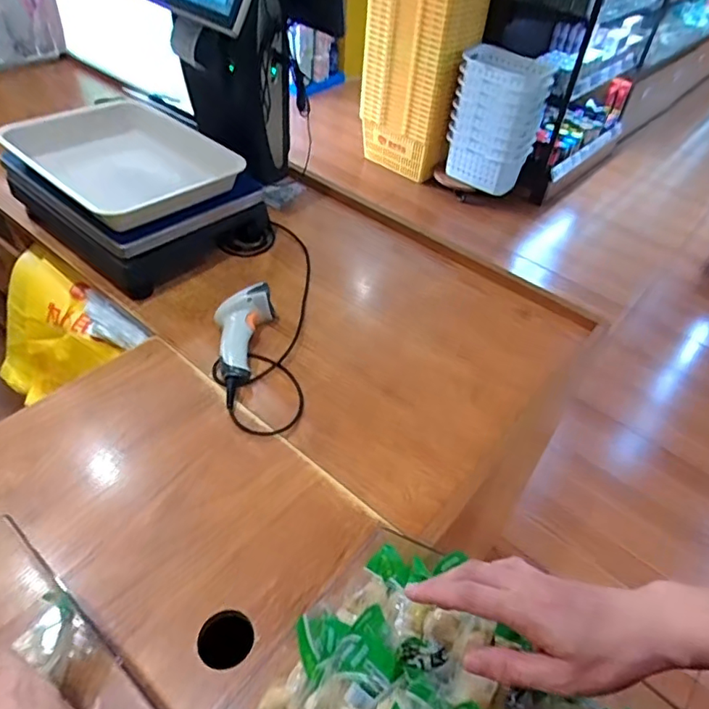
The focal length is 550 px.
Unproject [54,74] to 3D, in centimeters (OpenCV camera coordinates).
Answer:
(-82.4, -77.1, 152.1)

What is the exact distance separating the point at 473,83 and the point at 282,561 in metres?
2.47

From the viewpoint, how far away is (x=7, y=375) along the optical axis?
1.16 metres

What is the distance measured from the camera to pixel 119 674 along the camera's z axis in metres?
0.50

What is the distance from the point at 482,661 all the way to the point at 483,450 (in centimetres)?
36.4

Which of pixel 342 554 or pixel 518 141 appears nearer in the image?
pixel 342 554

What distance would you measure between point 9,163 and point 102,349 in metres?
0.32

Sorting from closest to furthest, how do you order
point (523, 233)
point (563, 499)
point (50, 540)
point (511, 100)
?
point (50, 540) < point (563, 499) < point (511, 100) < point (523, 233)

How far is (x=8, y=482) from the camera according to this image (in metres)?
0.63

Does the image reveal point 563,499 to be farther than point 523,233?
No

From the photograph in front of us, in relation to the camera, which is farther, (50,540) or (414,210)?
(414,210)

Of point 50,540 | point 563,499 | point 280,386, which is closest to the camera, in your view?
point 50,540

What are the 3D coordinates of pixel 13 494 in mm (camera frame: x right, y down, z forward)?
(-378, 155, 617)

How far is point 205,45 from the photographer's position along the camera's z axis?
2.837 feet

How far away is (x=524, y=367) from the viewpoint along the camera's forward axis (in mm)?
795

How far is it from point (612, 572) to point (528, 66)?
6.913 feet

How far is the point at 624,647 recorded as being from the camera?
1.017ft

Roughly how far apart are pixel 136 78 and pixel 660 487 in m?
2.03

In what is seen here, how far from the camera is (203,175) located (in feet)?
2.94

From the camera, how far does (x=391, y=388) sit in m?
0.75

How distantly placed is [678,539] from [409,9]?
7.862 ft

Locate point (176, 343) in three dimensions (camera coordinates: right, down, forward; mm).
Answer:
(-256, -15, 794)

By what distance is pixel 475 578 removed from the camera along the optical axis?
13.83 inches
